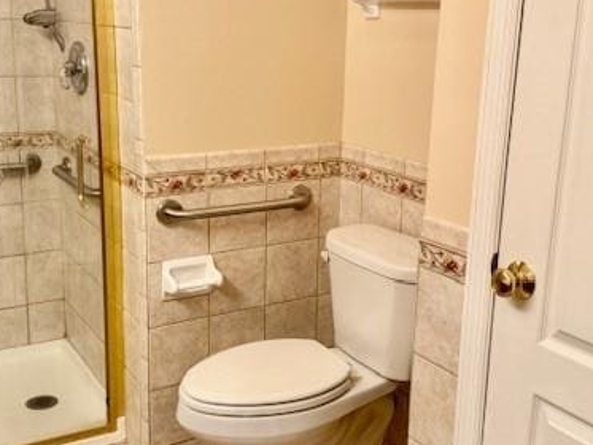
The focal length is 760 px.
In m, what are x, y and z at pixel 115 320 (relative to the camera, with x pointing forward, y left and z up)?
(2.52, 0.60, -0.32)

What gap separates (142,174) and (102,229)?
15.7 inches

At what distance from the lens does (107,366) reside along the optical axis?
2545mm

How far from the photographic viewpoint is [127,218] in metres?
2.35

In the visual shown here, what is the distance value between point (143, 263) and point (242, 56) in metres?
0.68

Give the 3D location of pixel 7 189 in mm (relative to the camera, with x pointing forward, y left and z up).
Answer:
(2829, 1080, 122)

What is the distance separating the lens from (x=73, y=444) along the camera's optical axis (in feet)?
8.07

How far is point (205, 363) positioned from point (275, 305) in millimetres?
489

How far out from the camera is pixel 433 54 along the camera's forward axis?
2057 mm

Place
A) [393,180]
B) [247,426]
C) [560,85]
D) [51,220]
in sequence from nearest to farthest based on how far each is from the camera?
[560,85] < [247,426] < [393,180] < [51,220]

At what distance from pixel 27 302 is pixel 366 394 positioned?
4.99 feet

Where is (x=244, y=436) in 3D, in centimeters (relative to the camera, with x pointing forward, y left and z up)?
(188, 13, -52)

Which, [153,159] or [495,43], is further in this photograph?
[153,159]

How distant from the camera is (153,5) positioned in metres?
2.09

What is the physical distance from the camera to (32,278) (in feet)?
9.57

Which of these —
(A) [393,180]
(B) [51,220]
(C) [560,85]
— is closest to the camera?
(C) [560,85]

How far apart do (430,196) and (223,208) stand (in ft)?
2.78

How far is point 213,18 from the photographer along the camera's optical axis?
2.19 m

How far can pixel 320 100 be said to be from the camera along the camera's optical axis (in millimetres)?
2419

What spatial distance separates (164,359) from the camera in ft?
7.66

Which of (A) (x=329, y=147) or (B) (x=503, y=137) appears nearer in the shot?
(B) (x=503, y=137)

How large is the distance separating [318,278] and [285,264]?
0.15 m

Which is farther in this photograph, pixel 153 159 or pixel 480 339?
pixel 153 159
